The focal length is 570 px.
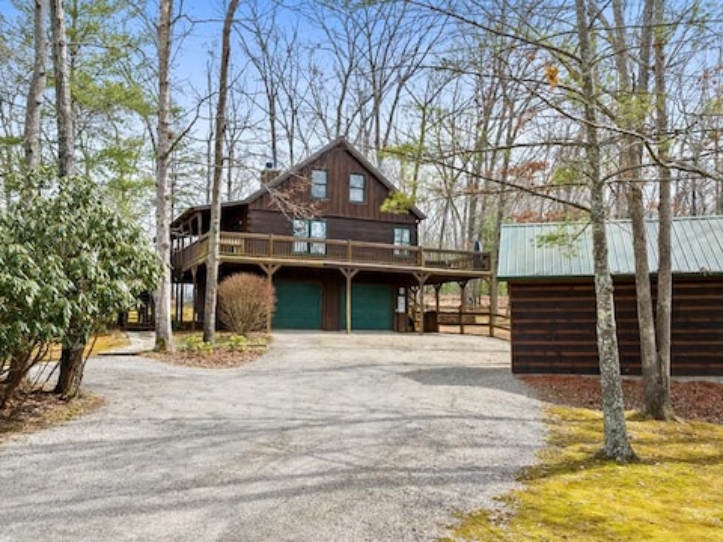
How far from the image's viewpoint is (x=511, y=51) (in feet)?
22.2

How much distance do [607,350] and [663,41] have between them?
379 cm

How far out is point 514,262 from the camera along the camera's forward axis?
13.8 metres

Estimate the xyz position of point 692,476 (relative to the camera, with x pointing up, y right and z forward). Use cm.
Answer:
(-229, 368, 637)

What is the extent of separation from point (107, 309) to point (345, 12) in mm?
5221

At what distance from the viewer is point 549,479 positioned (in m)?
5.83

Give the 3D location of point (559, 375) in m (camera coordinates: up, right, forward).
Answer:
(-2.46, 4.65, 13.40)

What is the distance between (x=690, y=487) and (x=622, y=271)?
307 inches

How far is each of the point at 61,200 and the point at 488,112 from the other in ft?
19.9

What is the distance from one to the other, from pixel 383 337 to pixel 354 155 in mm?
9347

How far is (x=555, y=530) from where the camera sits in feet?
14.4

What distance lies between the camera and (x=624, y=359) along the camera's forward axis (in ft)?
43.7

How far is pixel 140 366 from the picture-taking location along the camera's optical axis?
12.4 metres

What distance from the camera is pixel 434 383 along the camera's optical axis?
11.9 metres

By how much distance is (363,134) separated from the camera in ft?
114

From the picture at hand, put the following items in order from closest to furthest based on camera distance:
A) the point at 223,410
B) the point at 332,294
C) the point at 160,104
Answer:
the point at 223,410, the point at 160,104, the point at 332,294

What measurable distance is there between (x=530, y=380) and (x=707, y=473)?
625 cm

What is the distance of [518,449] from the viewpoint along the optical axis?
7011 millimetres

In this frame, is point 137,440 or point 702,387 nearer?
point 137,440

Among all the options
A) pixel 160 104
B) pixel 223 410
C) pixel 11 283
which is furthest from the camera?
pixel 160 104

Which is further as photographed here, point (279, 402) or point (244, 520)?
point (279, 402)

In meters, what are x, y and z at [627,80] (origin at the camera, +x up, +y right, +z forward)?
(3.18, 4.43, 9.52)

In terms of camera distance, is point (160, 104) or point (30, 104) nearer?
point (30, 104)
